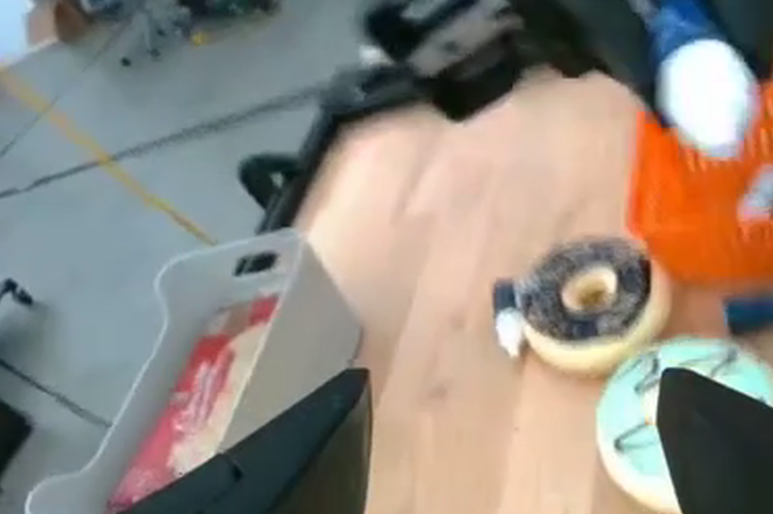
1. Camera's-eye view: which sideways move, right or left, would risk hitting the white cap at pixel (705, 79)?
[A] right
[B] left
[A] right
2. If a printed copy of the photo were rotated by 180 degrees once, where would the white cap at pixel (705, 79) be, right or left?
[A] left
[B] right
[A] left
